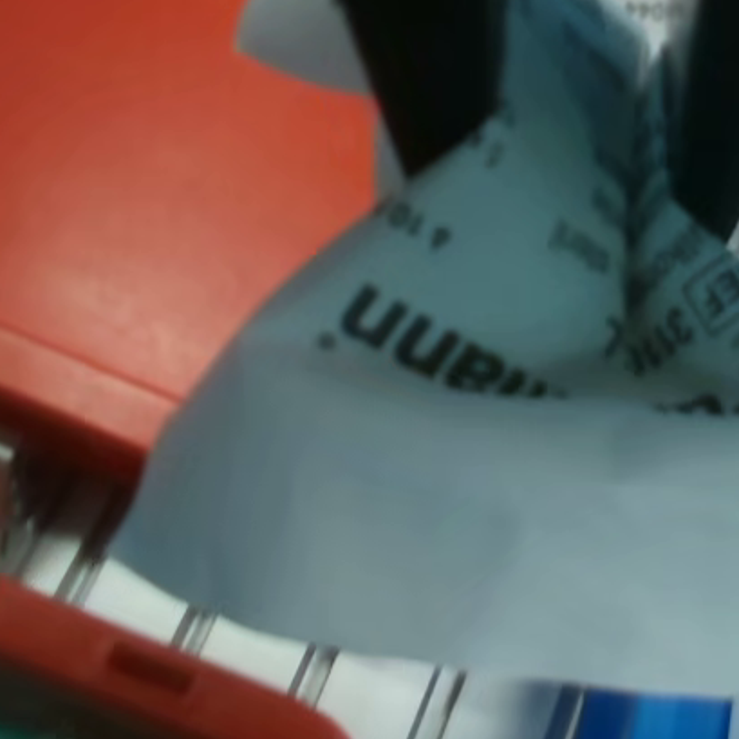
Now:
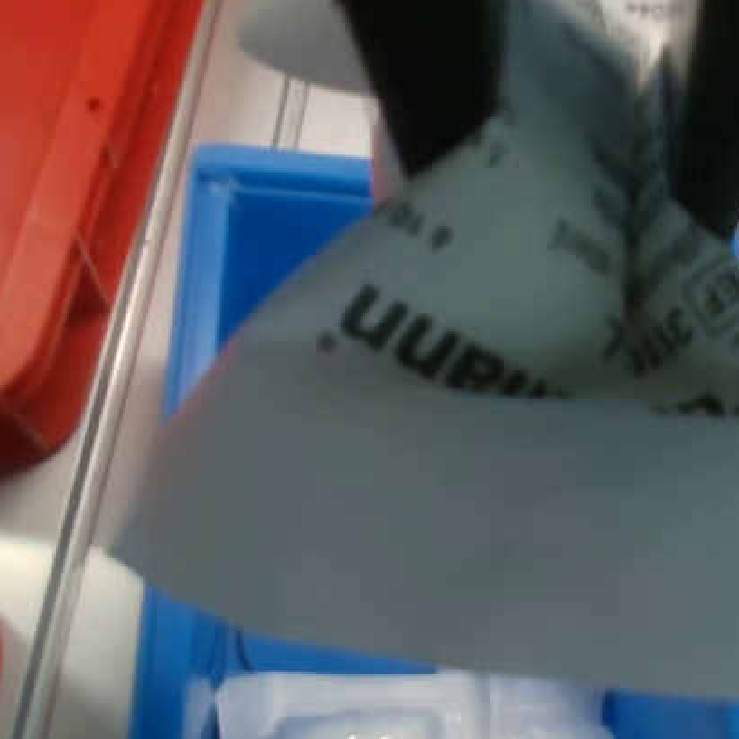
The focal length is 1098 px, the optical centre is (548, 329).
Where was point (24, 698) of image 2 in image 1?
out of view
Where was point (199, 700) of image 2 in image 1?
out of view
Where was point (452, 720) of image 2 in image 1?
out of view
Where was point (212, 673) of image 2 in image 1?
out of view
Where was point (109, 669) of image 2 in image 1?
out of view
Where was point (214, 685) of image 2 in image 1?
out of view
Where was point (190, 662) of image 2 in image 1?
out of view
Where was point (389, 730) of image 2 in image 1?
out of view
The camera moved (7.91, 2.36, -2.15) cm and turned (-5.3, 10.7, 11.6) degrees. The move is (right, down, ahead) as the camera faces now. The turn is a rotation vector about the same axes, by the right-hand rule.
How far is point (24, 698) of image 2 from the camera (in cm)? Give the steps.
Match in image 1: out of view, so can't triangulate
Depth ≈ 34.6 cm
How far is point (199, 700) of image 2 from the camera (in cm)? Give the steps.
Match in image 1: out of view, so can't triangulate
Depth ≈ 27.7 cm
